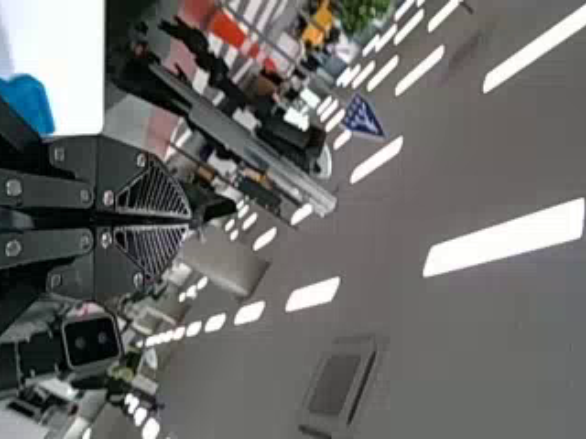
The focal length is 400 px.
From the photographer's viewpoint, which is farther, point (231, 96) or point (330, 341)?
point (330, 341)

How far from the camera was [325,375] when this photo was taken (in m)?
3.474

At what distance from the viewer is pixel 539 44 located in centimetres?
374.8

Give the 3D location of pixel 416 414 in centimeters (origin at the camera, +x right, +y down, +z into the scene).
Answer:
(72.9, 114.9, 229.0)

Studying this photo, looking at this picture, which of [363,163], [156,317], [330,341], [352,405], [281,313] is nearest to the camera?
[352,405]

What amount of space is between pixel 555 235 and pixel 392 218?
2.123 metres

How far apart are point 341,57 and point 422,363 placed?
10918mm

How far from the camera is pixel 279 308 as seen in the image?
18.102 feet

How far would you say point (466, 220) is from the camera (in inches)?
121.79

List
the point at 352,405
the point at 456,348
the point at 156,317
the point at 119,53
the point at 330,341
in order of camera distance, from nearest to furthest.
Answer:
the point at 119,53
the point at 456,348
the point at 352,405
the point at 330,341
the point at 156,317

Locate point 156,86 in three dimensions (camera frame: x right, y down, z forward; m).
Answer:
(-0.638, -0.624, 1.881)

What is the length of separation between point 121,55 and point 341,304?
306.5 cm

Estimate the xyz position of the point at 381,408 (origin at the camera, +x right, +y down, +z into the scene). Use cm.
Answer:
(58.8, 125.1, 257.8)

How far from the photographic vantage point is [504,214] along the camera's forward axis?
2.718 metres

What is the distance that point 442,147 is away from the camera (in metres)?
4.316

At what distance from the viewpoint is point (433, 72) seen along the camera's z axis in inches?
246.62

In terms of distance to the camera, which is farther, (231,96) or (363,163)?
(363,163)

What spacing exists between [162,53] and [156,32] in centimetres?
23.7

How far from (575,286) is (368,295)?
1.961 metres

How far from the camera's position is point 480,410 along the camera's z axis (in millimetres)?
1927

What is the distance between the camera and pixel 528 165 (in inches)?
110.49

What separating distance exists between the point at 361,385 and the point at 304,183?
174.6cm

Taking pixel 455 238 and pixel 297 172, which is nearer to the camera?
pixel 297 172
